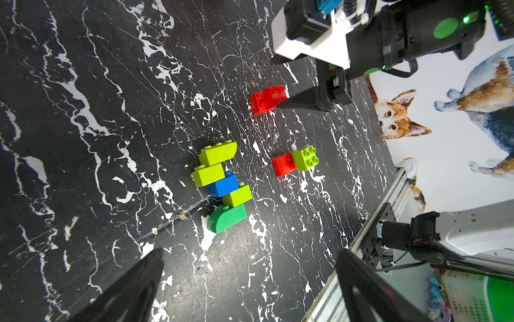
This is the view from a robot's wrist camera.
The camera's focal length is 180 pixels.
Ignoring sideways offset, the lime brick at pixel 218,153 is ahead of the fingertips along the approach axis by 146mm.
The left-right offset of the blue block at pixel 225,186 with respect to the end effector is 32mm to the left.
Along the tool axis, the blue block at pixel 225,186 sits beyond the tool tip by 128mm.
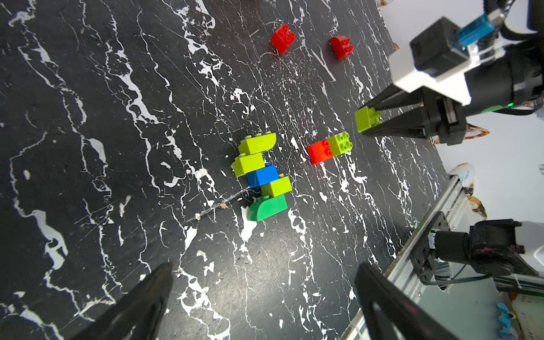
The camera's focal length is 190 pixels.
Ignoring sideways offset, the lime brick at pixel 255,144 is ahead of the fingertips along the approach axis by 166mm.
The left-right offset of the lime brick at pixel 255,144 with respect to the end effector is 12mm to the left.
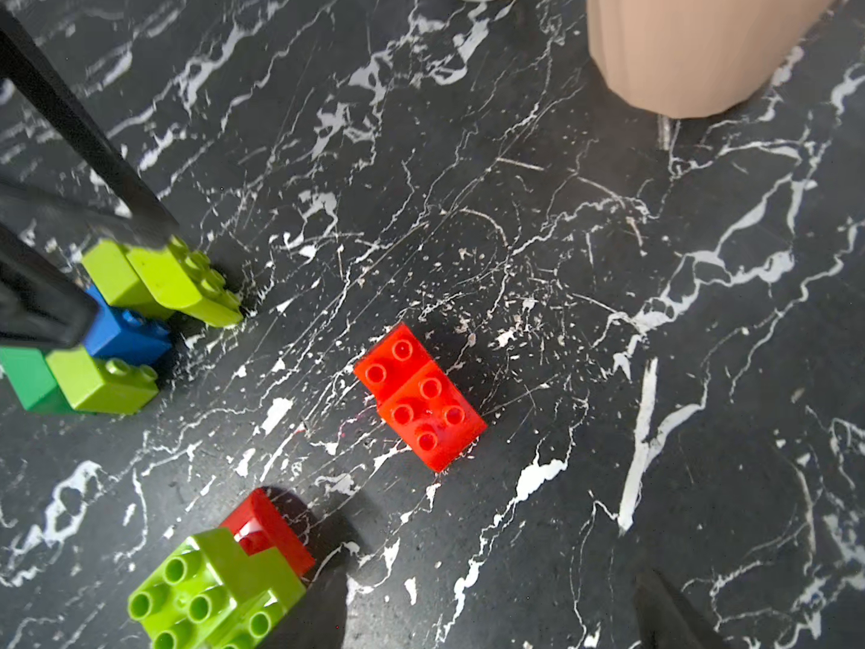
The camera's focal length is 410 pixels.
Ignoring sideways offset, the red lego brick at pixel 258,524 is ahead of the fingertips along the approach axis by 75mm.
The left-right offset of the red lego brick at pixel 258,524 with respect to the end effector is 112mm to the left.
